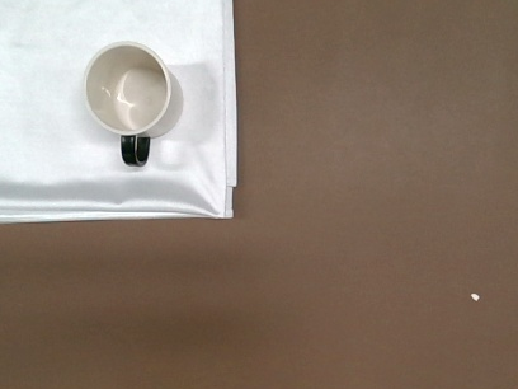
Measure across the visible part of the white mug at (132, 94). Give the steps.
True span ≈ 10.7 cm
Edge pixels: (102, 50), (160, 135)
Span in the image = √((160 - 102)² + (135 - 50)²) = 103 px
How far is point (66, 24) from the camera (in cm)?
58.8
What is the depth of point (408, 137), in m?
0.59
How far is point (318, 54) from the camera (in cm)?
58.1
